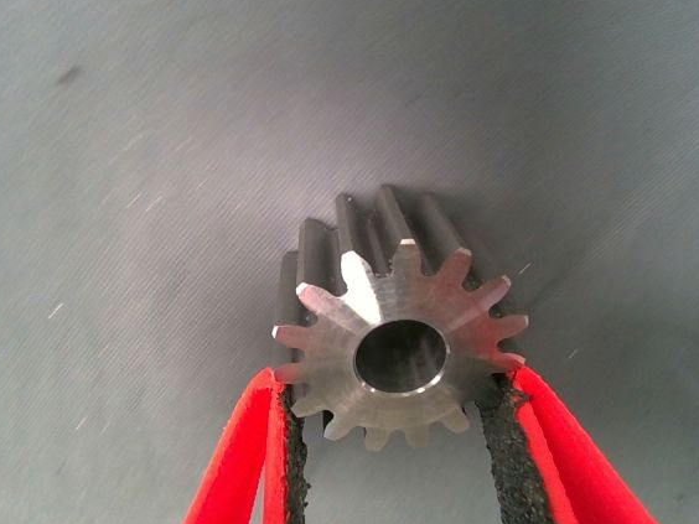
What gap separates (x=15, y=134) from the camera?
86mm

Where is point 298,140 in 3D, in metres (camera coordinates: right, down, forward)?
(-0.010, -0.023, 0.089)

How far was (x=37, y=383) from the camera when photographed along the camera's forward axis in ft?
0.360

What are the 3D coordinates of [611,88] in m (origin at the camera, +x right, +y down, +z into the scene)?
(0.049, -0.032, 0.088)

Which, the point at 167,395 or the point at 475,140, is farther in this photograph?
the point at 167,395

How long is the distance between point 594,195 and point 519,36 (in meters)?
0.036

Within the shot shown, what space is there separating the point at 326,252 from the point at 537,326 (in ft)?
0.186

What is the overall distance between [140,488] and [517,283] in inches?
4.32

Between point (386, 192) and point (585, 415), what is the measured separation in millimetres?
84

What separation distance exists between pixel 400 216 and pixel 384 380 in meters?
0.028

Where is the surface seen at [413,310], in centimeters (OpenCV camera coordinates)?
(1.0, 0.7, 7.4)

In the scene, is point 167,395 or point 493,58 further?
point 167,395

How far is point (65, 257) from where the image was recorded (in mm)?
97

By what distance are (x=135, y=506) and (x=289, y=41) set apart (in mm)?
124

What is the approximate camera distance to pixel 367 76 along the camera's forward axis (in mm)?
85

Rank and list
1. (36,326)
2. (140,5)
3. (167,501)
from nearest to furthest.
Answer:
(140,5)
(36,326)
(167,501)

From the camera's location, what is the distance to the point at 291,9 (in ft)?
0.261

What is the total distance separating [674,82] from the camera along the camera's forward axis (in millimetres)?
88

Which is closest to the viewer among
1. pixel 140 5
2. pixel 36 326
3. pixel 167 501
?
pixel 140 5

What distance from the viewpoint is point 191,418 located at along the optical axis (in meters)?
0.117

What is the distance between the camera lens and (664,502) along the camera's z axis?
142 mm

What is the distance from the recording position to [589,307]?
4.32 inches
